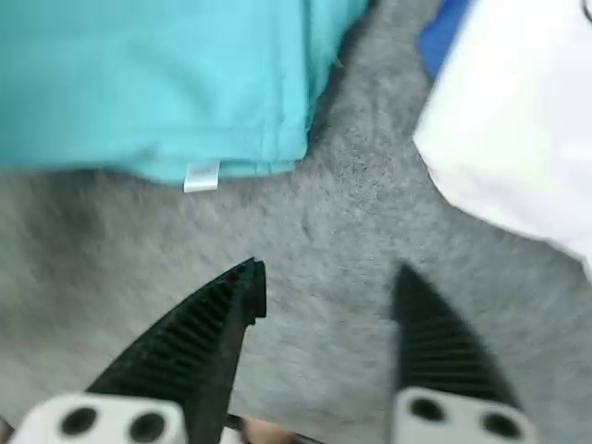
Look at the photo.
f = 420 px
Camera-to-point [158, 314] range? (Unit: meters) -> 0.245 meters
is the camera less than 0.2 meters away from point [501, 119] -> yes
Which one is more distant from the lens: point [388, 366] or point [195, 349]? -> point [388, 366]
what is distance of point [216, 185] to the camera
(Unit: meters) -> 0.207 meters
